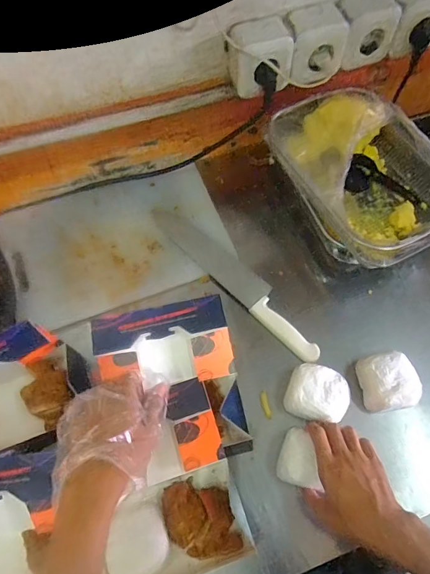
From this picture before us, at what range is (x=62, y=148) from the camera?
0.63 metres

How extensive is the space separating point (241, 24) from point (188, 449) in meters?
0.55

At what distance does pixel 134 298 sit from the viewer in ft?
2.07

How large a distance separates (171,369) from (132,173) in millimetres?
372

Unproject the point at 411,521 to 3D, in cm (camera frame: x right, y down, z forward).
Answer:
(20.2, 24.0, 38.3)

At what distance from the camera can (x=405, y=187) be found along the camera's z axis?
624mm

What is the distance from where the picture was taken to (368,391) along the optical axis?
53.2cm

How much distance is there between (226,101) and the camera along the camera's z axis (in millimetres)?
650

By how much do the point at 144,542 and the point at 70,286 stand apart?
0.38m

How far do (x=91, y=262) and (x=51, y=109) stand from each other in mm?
220

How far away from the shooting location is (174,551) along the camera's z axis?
47.2 centimetres

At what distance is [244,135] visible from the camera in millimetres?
720

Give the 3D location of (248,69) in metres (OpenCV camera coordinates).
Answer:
(0.046, -0.292, 0.557)

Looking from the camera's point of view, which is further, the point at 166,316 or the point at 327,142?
the point at 327,142

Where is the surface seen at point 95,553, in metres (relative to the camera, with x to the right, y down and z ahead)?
(-0.098, 0.220, 0.322)

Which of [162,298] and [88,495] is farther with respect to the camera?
[162,298]

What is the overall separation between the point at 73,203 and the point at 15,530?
0.49 metres

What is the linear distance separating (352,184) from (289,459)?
422 mm

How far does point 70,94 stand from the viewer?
564mm

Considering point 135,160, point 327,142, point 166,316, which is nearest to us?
point 166,316

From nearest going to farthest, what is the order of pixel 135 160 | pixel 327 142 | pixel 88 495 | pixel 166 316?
1. pixel 88 495
2. pixel 166 316
3. pixel 327 142
4. pixel 135 160

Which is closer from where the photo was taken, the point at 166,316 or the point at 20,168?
the point at 166,316

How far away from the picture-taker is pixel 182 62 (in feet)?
1.88
